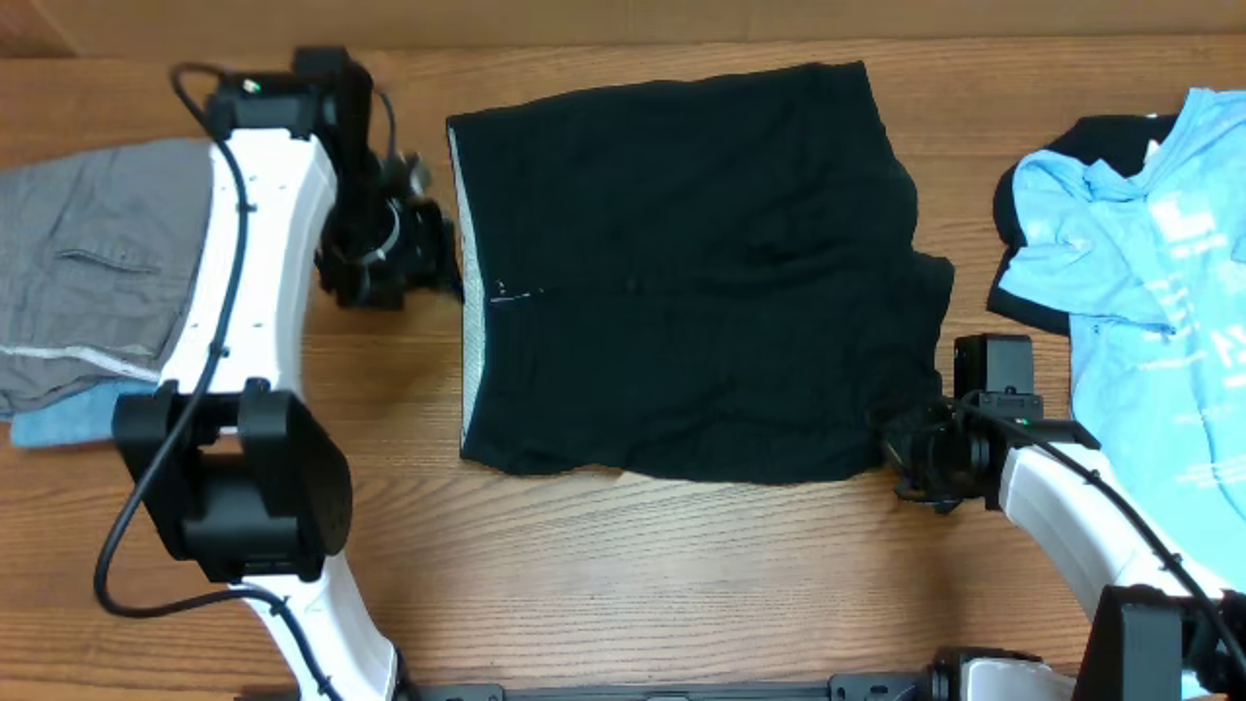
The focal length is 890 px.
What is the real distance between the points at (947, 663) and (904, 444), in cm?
19.2
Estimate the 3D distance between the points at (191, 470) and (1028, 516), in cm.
52.8
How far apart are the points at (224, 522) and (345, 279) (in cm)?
27.1
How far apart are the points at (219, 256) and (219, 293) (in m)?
0.027
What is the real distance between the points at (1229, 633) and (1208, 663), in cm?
2.0
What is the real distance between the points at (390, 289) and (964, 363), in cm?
47.5
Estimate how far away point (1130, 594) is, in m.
0.446
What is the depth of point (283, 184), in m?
0.530
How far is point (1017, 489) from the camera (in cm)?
60.9
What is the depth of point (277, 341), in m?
0.486
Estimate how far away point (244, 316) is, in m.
0.485
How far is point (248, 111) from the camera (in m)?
0.554
